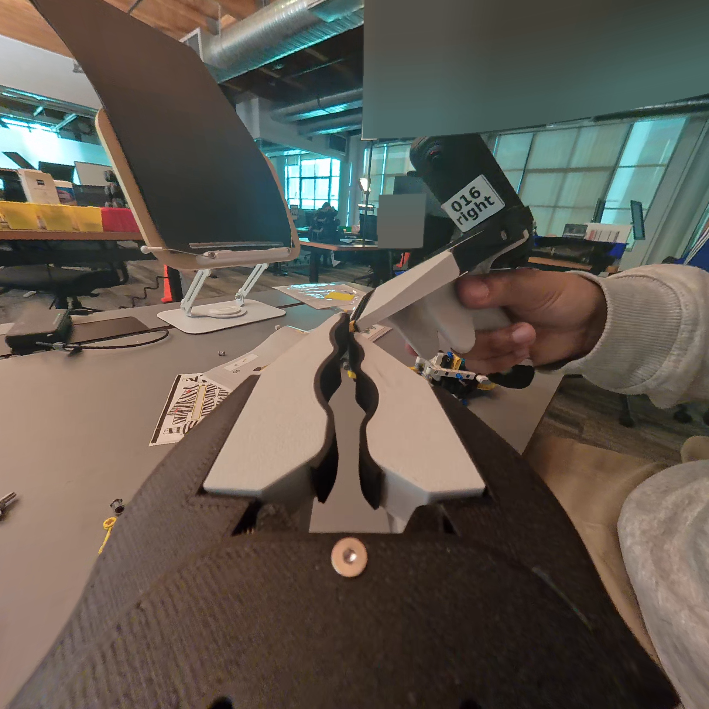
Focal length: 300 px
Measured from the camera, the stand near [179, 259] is 453 millimeters away.
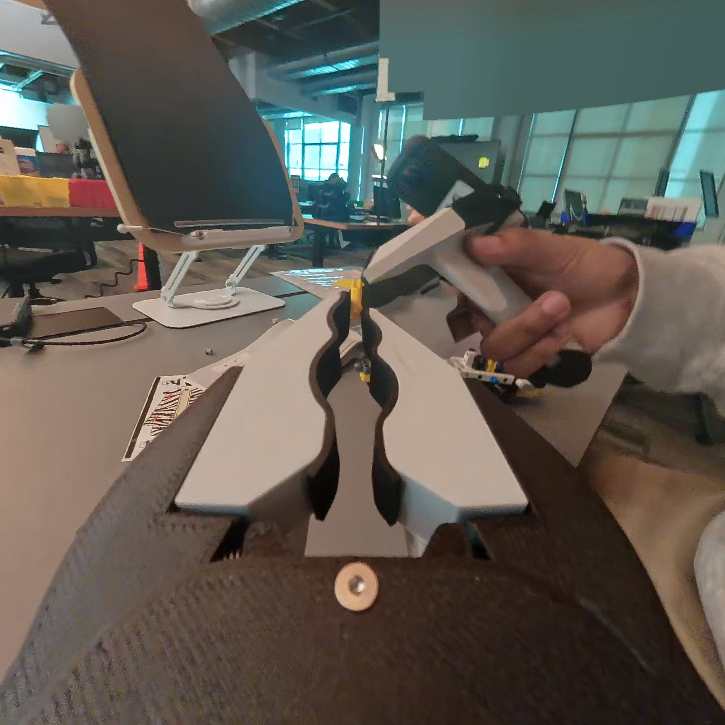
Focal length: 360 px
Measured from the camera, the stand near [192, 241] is 485 millimeters away.
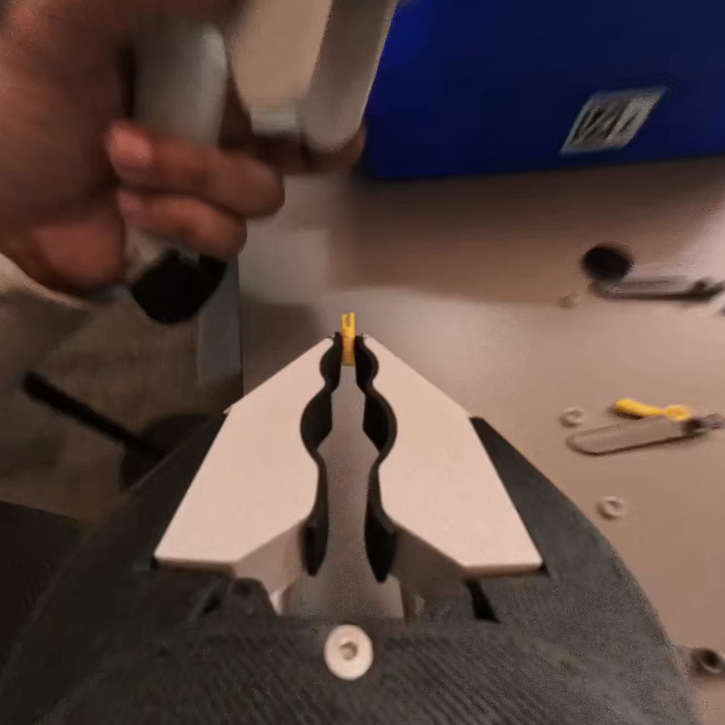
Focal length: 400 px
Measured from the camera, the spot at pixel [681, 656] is 143 millimeters away.
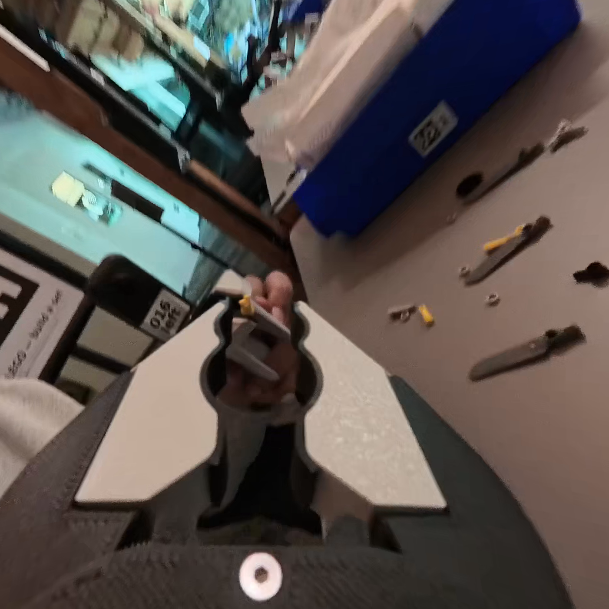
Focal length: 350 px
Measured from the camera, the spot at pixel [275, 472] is 326 millimeters away.
